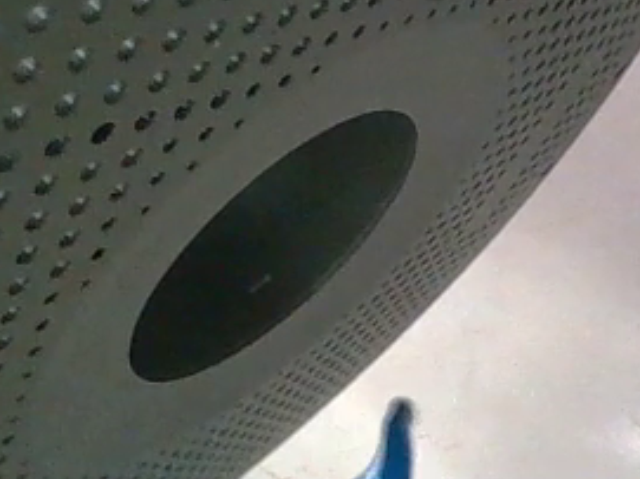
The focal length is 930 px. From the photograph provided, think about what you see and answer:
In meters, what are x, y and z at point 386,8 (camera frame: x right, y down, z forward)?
(0.007, -0.024, 0.098)

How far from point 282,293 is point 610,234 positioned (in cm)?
23.6

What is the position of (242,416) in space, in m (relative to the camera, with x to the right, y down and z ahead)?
(-0.014, 0.032, 0.168)

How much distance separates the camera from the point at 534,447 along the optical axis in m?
0.392

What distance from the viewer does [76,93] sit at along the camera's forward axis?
75mm

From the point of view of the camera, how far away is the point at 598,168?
0.356 meters

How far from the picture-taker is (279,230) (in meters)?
0.151

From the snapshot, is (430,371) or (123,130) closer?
(123,130)

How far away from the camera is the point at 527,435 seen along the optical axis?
0.395 metres

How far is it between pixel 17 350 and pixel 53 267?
0.011 meters

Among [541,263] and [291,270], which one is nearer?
[291,270]

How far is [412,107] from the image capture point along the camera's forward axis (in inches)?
4.81

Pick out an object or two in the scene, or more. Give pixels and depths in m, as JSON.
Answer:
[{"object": "perforated grey flange", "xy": [83, 15], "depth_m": 0.069}]

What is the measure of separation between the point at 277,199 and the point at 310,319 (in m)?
0.023

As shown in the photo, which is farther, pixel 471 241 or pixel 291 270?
pixel 471 241

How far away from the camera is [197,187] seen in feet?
0.323

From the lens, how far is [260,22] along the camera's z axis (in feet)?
0.275

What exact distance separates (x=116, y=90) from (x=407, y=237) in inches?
3.53
